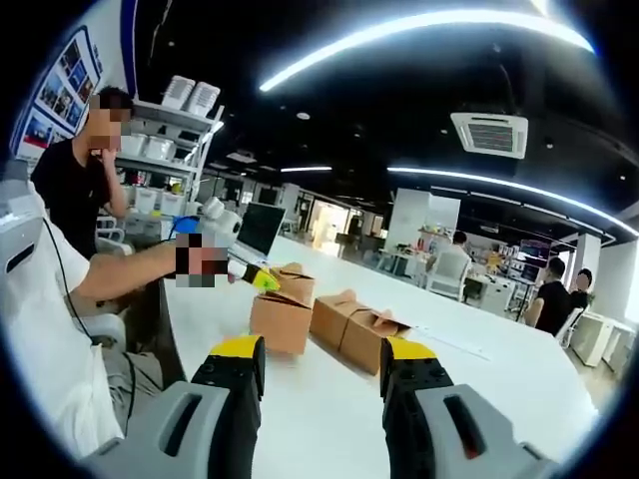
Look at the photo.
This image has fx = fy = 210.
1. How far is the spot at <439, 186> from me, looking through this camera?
Around 4.50 m.
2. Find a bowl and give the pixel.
I don't see a bowl.
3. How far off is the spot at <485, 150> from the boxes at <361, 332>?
Approximately 2.86 m.
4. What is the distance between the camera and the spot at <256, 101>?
I'd say 2.81 m.
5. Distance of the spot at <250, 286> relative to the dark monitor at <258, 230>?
They're about 0.43 m apart.
